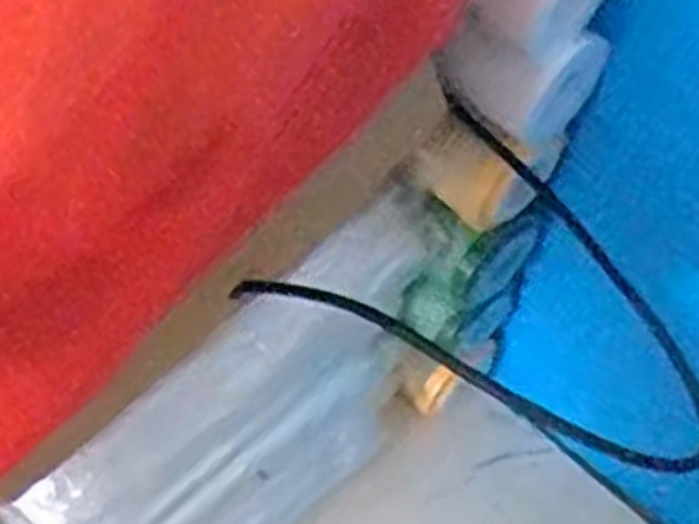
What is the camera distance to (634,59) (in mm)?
537

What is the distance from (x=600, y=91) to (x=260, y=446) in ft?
0.877

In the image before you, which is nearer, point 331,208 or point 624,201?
point 331,208

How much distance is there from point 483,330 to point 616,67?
0.689 ft

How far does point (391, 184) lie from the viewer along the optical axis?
575 millimetres

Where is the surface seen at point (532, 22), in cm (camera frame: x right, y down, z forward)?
(7.8, -10.4, 48.2)

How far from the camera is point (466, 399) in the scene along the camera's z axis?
76.5 centimetres

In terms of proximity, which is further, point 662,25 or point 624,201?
point 624,201

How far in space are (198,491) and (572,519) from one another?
0.274 metres

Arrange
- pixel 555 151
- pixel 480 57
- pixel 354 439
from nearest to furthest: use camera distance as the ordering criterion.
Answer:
pixel 480 57
pixel 555 151
pixel 354 439

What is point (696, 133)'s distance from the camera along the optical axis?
0.550m

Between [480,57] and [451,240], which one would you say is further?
[451,240]

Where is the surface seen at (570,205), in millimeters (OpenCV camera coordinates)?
(119, -31, 603)

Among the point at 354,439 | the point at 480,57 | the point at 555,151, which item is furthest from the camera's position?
the point at 354,439

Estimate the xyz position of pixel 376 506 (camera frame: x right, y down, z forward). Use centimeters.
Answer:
(1.8, 16.7, 74.1)

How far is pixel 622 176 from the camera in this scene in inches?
22.82

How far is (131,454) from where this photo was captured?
20.94 inches

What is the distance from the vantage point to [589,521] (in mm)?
735

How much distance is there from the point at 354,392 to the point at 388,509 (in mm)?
114

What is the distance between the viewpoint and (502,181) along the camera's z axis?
56.2 cm

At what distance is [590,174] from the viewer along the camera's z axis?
0.589 m

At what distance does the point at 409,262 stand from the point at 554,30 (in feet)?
0.541

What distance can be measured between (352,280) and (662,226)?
6.44 inches
